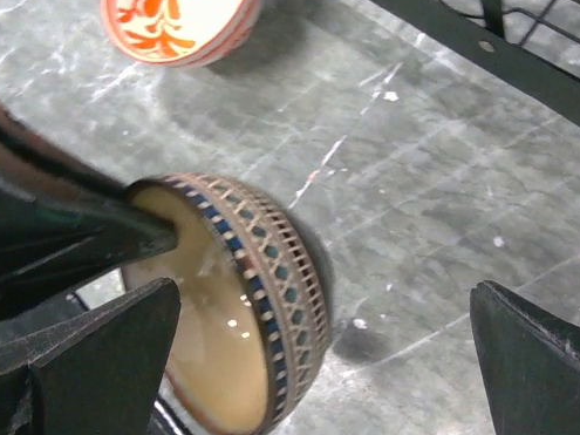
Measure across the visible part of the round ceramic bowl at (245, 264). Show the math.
True size ~ 9.3 cm
Opposite edges: (182, 174), (290, 411)
Apparent size = sqrt((290 - 182)**2 + (411 - 174)**2) = 260 px
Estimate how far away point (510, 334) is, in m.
0.113
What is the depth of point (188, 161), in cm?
36.6
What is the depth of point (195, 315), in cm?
23.9
